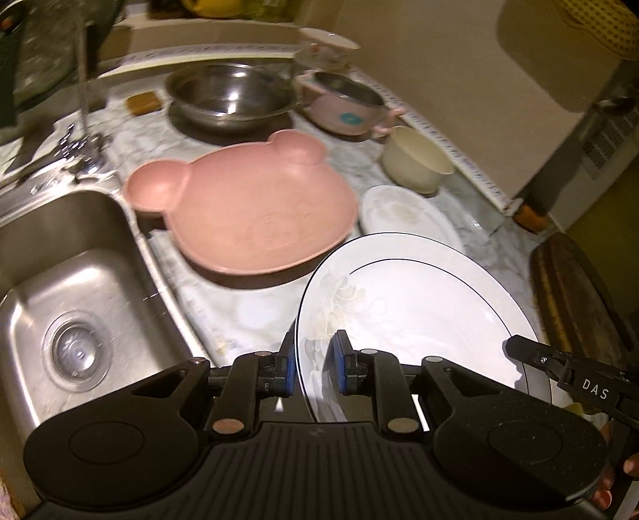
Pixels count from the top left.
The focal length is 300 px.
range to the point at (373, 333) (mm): 191
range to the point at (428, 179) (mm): 388
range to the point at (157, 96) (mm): 344
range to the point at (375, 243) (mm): 207
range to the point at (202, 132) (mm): 344
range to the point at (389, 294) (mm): 206
